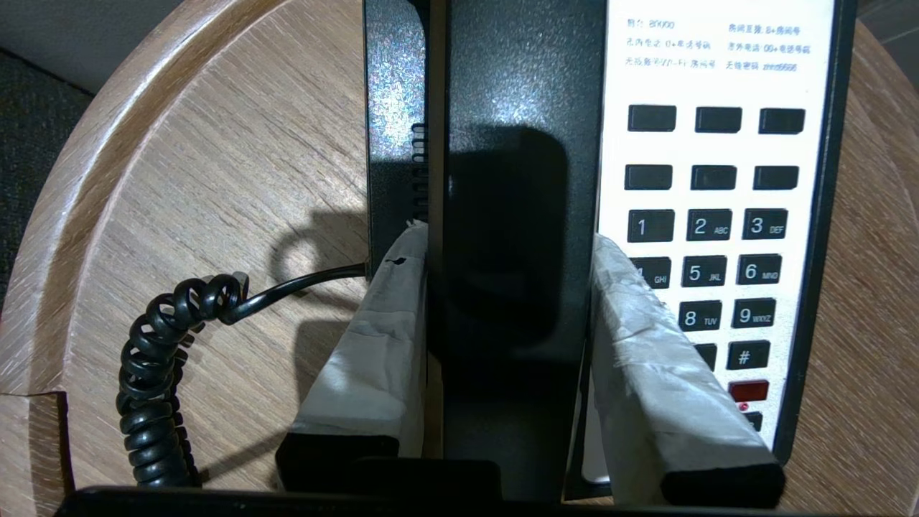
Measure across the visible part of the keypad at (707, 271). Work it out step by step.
True size ≈ 1.5 cm
Endpoints: (683, 271), (725, 271)
Apparent size = 725 - 683 = 42 px
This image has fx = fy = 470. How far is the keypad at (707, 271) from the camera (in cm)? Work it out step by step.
Depth = focal length · true size / apparent size = 470 · 1.5 / 42 = 16.8 cm
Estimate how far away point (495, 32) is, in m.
0.105
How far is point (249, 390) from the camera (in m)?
0.175
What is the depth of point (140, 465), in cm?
15.9
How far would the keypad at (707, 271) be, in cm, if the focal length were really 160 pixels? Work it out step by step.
Depth = focal length · true size / apparent size = 160 · 1.5 / 42 = 5.7 cm
